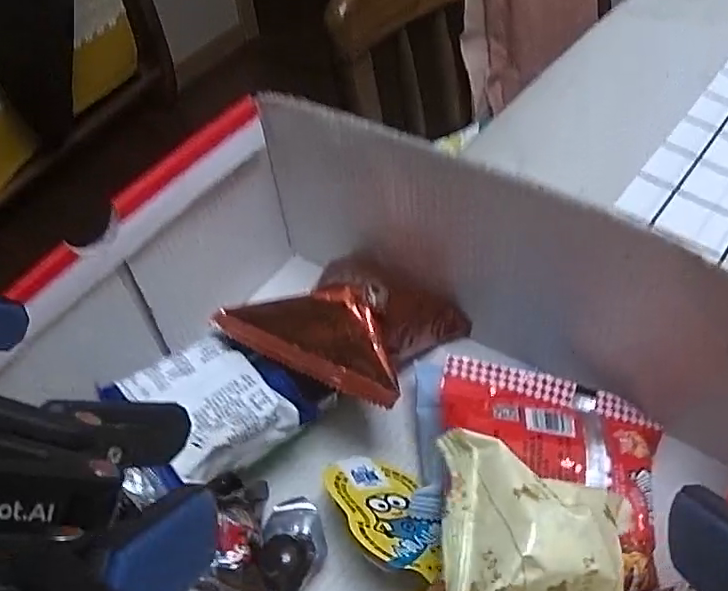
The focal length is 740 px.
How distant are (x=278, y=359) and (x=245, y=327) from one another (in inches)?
0.82

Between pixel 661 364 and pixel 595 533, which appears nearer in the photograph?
pixel 595 533

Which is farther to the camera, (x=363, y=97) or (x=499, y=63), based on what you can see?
(x=499, y=63)

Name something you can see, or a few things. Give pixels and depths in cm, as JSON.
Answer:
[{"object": "red packet", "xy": [563, 440], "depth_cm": 27.7}, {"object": "pale yellow bag", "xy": [533, 555], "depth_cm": 19.7}]

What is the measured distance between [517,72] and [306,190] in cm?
50.0

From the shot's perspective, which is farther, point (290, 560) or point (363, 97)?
point (363, 97)

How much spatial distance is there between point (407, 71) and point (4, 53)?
1101 mm

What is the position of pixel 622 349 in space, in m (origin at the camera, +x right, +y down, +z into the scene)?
(0.108, 0.023, 0.300)

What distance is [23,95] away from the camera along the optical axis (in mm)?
1495

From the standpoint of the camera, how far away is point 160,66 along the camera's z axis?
185.7 cm

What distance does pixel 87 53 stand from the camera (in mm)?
1644

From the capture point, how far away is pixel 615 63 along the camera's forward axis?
20.94 inches

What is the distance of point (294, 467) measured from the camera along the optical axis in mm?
337

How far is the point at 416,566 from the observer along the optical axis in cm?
26.3

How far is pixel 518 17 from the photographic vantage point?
754 millimetres

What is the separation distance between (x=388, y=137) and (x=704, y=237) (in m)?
0.202

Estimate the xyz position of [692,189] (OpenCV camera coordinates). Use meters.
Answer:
(0.200, -0.067, 0.422)

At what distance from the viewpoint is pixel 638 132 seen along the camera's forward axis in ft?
1.538
